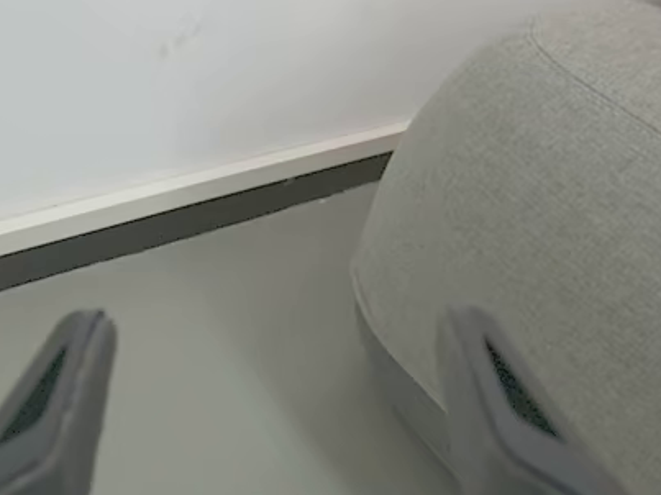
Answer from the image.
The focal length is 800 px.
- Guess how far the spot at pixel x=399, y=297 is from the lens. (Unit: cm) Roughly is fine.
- 53 cm
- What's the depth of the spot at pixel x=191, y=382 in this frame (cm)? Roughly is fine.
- 63 cm
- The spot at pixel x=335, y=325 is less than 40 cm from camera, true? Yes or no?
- No
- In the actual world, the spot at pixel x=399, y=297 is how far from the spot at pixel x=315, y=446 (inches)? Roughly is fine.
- 6 in
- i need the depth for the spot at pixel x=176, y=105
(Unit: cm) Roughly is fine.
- 64 cm
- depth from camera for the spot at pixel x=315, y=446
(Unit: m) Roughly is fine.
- 0.61 m
